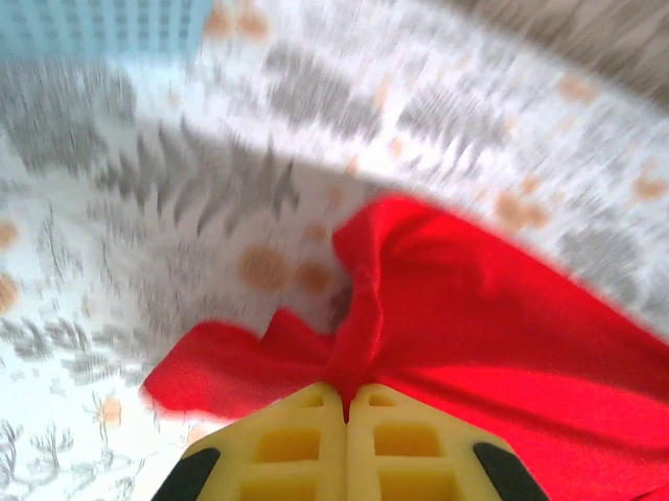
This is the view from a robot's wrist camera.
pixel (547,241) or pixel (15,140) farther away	Pixel (547,241)
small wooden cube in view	False
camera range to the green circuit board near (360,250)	Not in view
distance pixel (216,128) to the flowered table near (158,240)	10.9 cm
